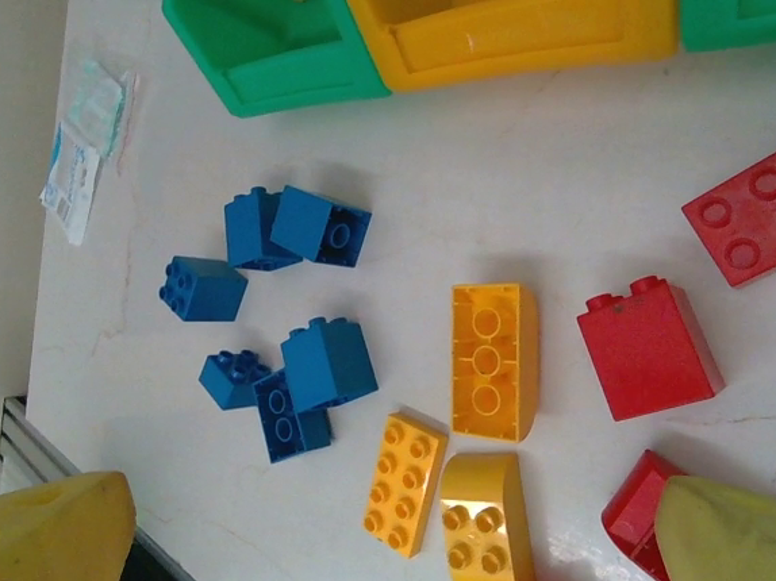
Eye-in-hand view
What's the distance from the claw tips to the red lego seen at <759, 222>, in m?
Answer:
0.149 m
